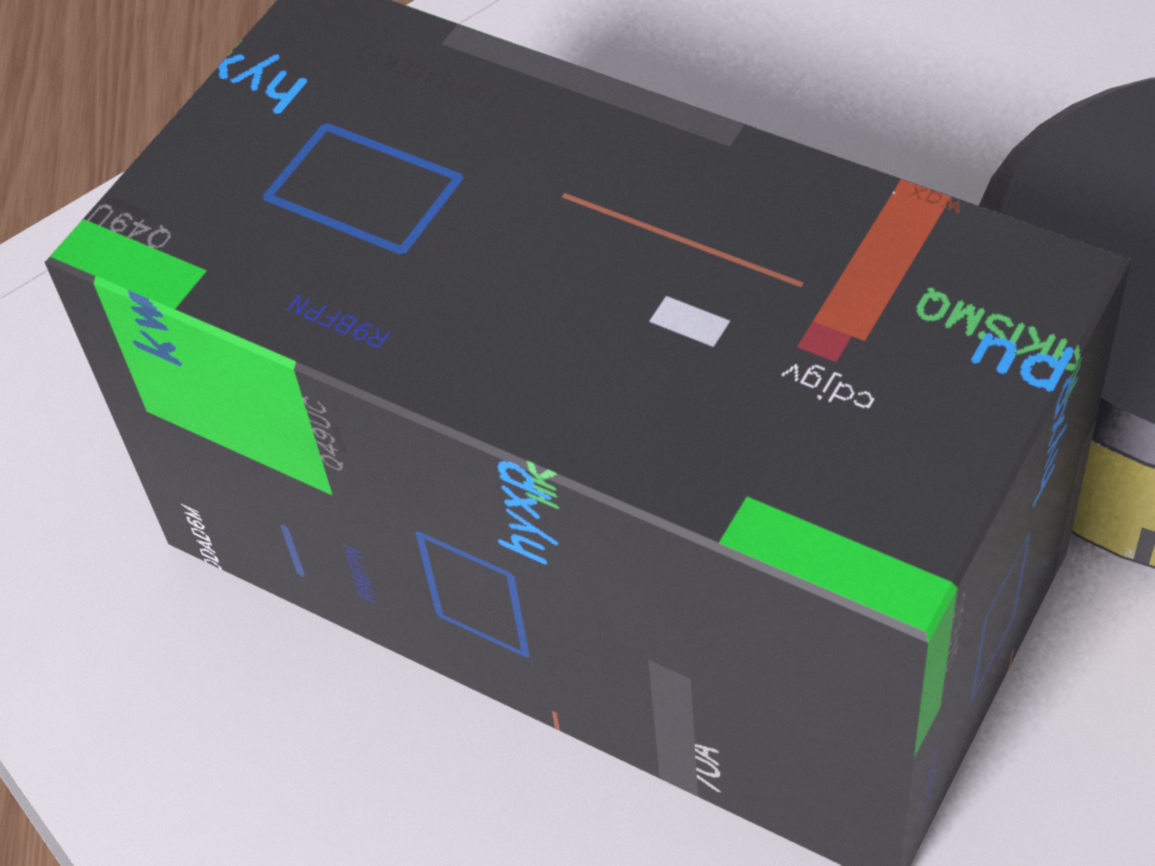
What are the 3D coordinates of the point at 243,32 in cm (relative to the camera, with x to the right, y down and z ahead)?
(-18.0, -21.6, 111.9)

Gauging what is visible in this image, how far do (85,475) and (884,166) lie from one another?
156 mm

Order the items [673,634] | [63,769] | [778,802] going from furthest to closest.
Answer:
[63,769], [778,802], [673,634]

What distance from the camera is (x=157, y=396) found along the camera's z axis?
0.305 m

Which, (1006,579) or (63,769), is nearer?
(1006,579)

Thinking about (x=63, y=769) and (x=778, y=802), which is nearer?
(x=778, y=802)

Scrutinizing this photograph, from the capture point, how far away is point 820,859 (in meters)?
0.309

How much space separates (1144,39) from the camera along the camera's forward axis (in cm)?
40.2

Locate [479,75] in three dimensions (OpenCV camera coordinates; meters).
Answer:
(-0.014, -0.052, 0.303)

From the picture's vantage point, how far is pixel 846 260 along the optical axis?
27.8cm

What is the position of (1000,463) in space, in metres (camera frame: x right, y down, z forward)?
(0.052, 0.004, 0.257)

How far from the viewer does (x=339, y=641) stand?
337mm

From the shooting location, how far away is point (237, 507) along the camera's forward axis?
32.2cm

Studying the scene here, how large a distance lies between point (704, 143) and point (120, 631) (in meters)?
0.128

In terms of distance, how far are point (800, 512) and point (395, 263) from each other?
0.068 metres

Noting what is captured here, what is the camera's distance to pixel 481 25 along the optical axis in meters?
0.418

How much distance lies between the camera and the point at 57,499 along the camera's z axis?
1.174 feet

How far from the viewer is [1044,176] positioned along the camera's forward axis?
0.337m

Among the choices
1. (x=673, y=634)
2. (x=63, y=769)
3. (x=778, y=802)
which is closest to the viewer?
(x=673, y=634)

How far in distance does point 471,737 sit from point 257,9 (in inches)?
34.02

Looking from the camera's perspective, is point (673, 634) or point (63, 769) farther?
point (63, 769)

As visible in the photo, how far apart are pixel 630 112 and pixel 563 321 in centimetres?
3.9

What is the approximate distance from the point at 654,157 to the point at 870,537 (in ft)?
0.226
